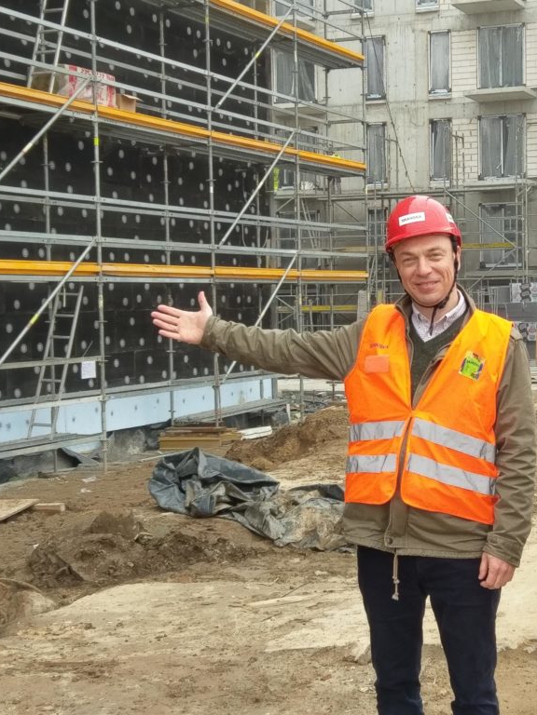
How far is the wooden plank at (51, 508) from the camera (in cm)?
710.0
